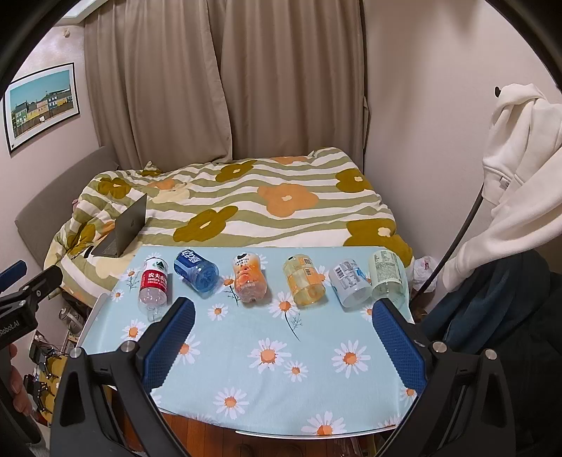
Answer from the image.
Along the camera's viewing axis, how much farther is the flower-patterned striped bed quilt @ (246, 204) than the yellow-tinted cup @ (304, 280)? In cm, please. The flower-patterned striped bed quilt @ (246, 204) is 58cm farther back.
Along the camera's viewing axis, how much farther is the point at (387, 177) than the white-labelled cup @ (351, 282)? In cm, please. The point at (387, 177) is 78cm farther back.
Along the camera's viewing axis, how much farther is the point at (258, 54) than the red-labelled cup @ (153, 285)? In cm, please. The point at (258, 54) is 66cm farther back.
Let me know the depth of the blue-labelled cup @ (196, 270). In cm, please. Its depth is about 39cm.
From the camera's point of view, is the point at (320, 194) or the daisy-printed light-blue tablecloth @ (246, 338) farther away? The point at (320, 194) is deeper.
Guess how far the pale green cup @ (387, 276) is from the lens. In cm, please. The camera is 35cm from the pale green cup @ (387, 276).
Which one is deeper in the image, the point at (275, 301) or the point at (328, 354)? Looks like the point at (275, 301).
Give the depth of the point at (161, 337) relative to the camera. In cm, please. Estimated at 7cm.
